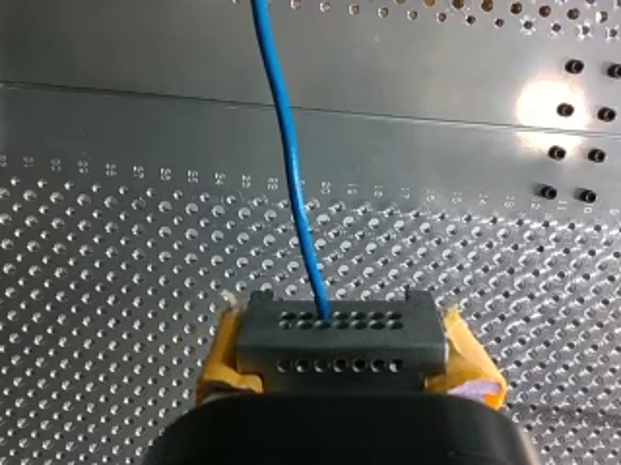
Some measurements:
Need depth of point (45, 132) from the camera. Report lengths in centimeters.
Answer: About 43.5 centimeters from the camera.
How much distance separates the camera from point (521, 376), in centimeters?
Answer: Looks like 48.1 centimeters.
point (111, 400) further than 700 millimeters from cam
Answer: No
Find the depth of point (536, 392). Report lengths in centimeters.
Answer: Estimated at 48.4 centimeters.
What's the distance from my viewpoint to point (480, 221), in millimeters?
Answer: Looks like 444 millimeters.
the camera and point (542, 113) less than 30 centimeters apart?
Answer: No
